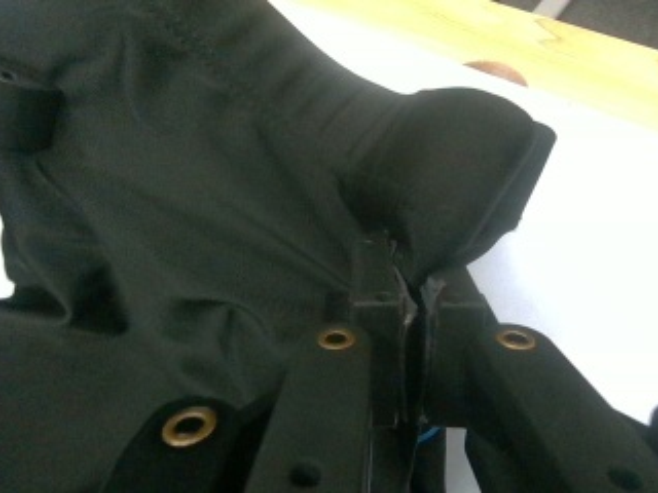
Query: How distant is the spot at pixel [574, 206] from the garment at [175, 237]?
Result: 16.8 cm
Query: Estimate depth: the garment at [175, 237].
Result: 13.4 cm
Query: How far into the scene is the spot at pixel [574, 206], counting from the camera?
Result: 19.5 cm
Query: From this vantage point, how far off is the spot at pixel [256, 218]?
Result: 12.5 cm
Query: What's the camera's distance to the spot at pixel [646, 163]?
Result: 20.4 cm
